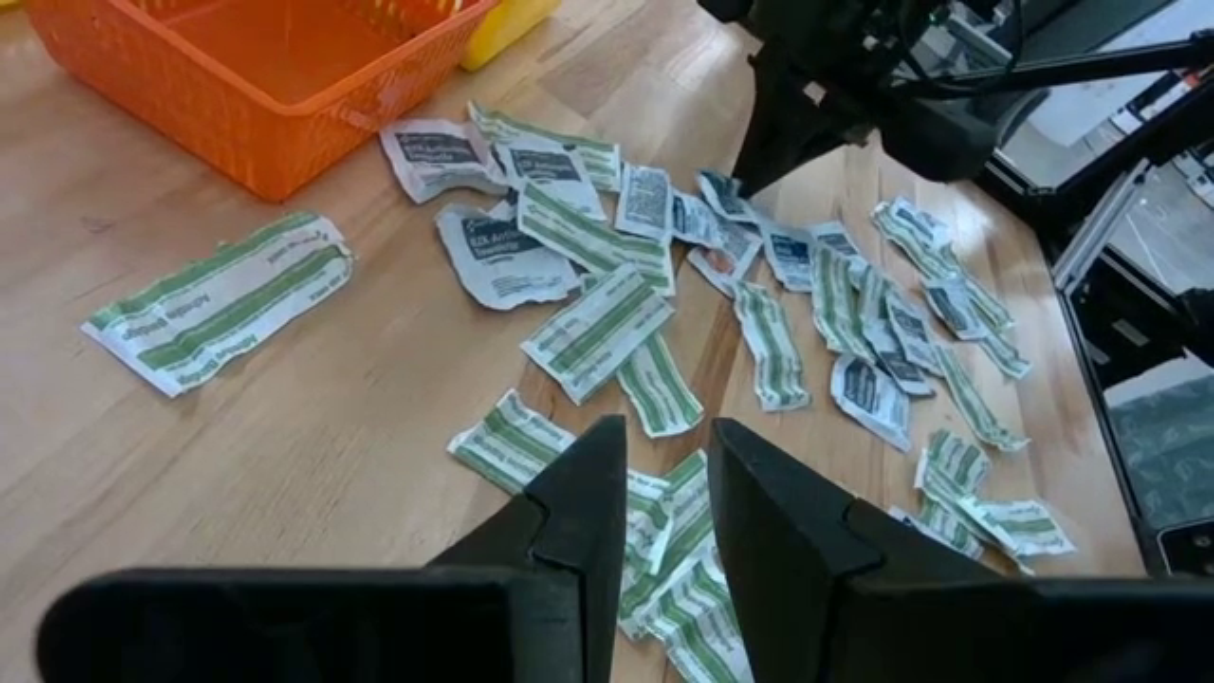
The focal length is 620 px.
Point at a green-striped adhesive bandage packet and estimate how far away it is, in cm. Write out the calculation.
Pixel: (200, 319)
Opposite edges: (124, 360), (345, 246)
Size in the image = sqrt((345 - 124)^2 + (360 - 246)^2) = 249 px
True size ≈ 8.1 cm
Distance = focal length * true size / size in the image = 620 * 8.1 / 249 = 20.2 cm
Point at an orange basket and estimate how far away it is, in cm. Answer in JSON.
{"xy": [331, 48], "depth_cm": 29.5}
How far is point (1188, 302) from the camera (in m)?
0.73
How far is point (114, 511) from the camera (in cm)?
16.0
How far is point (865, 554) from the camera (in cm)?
6.0
